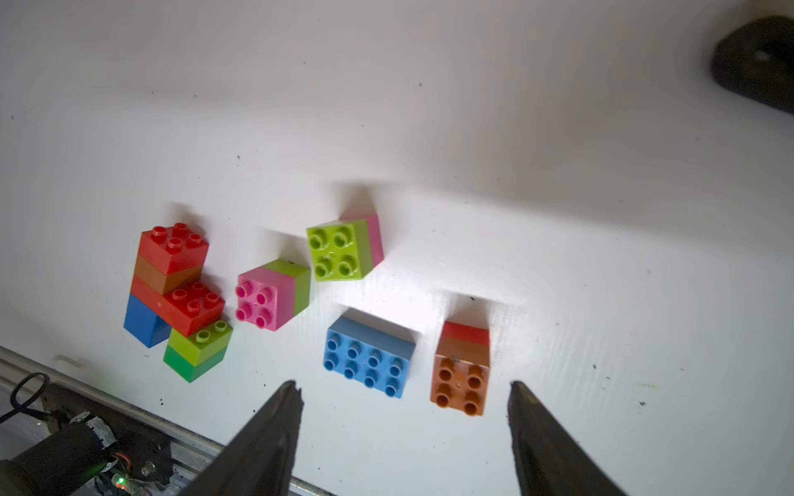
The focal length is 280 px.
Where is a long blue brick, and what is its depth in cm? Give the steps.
Position in the image: (359, 346)
Edge pixels: (326, 340), (408, 372)
Apparent span = sqrt((408 - 326)^2 + (372 - 340)^2) = 88 px
Physical span: about 6.1 cm
Depth = focal length * physical span / apparent span = 280 * 6.1 / 88 = 19.4 cm
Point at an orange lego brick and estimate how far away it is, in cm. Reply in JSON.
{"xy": [163, 283], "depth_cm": 21.8}
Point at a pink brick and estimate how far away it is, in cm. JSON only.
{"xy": [266, 288], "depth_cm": 18.5}
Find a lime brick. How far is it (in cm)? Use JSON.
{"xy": [197, 346], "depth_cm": 22.4}
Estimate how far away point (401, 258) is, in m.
0.192
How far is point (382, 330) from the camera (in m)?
0.208
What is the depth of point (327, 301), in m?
0.215
